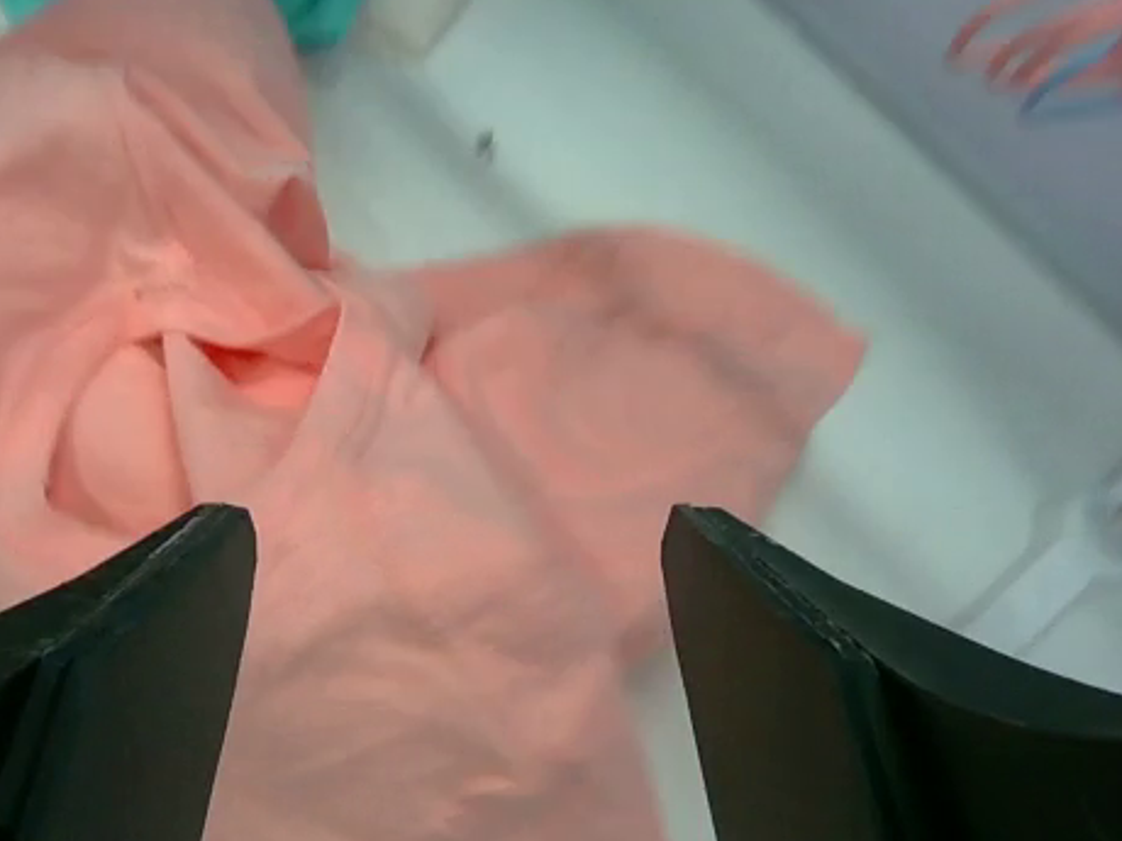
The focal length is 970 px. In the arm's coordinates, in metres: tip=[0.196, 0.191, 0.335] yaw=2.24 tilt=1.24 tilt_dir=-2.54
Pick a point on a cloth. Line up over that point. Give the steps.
Cloth: at (459, 444)
Where the gripper would land: (342, 681)
Gap right in the image ~ 0.048 m
Gap up in the image ~ 0.105 m
Image right, in the arm's axes = (cos(yaw), sin(yaw)) = (cos(2.24), sin(2.24)) = (-0.620, 0.784)
Image up, in the arm's axes = (-sin(yaw), cos(yaw)) = (-0.784, -0.620)
Move = gap right * image right + gap up * image up = 0.048 * (-0.620, 0.784) + 0.105 * (-0.784, -0.620) = (-0.112, -0.027) m
Target = tip + move = (0.196, 0.191) + (-0.112, -0.027) = (0.084, 0.164) m
Distance to move = sqrt((-0.112)**2 + (-0.027)**2) = 0.115 m
Lined up already (within 0.02 m)? 0.115 >= 0.02, so no
